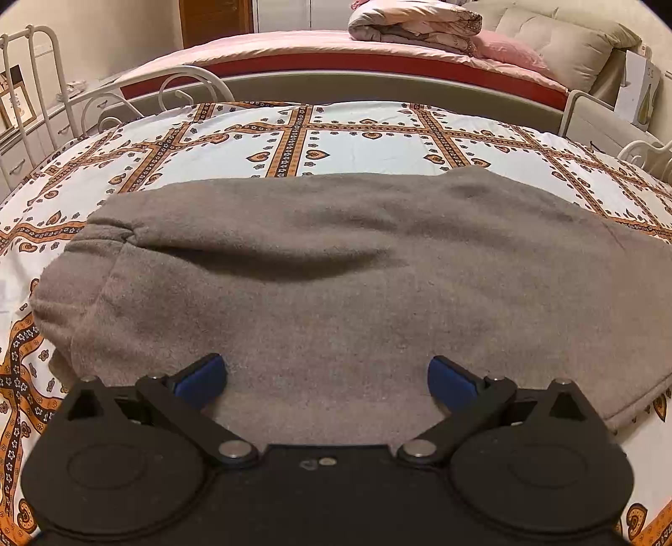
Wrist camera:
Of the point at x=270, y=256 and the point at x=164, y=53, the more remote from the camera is the point at x=164, y=53.
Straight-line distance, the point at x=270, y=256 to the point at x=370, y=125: 31.9 centimetres.
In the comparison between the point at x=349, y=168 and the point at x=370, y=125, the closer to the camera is the point at x=349, y=168.
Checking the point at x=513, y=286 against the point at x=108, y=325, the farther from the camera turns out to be the point at x=513, y=286.
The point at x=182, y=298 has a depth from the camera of 14.8 centimetres.
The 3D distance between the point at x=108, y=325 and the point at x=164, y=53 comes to 427.6 centimetres.
